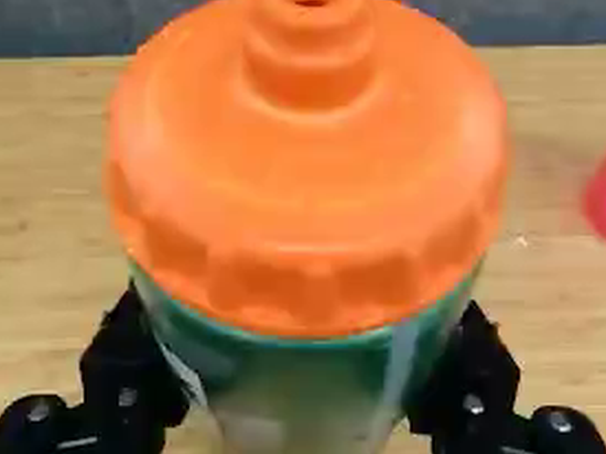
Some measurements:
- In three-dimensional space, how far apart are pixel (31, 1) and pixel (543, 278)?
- Approximately 42.2 cm
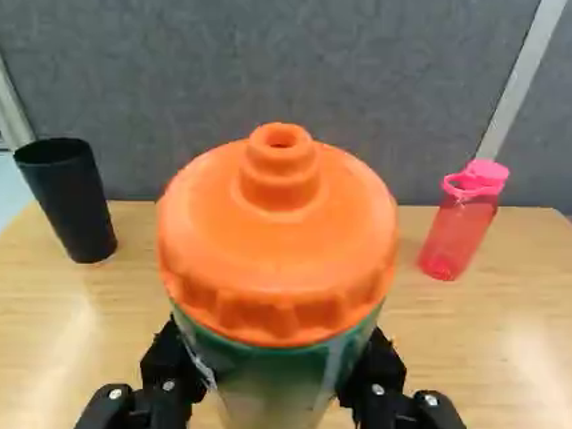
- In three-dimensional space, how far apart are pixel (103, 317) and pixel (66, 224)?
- Approximately 13.7 cm
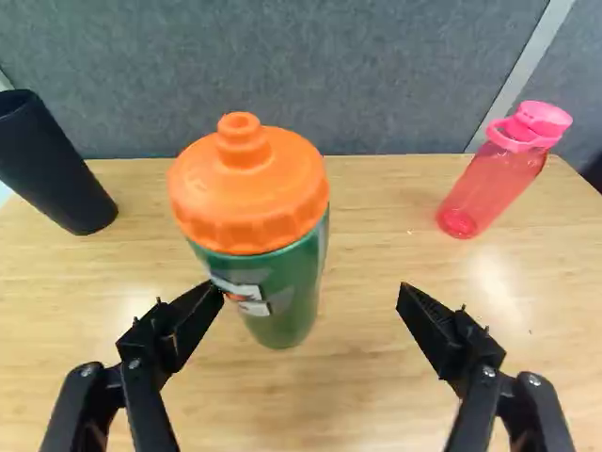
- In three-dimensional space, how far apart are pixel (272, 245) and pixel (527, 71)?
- Approximately 54.7 cm
